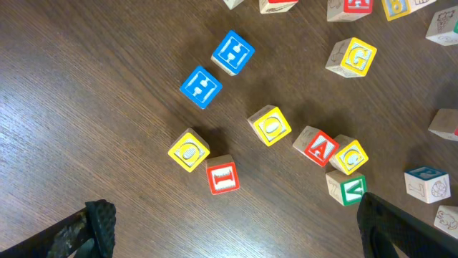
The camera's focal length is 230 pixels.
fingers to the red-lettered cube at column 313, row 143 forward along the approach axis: 5.6 inches
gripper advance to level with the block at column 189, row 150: 5.0 inches
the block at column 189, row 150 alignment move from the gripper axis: 1.5 inches left, 1.9 inches down
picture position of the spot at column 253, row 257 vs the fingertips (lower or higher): lower
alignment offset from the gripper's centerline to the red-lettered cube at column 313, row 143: 3.5 inches right, 1.9 inches down
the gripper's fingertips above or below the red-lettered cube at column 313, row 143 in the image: below
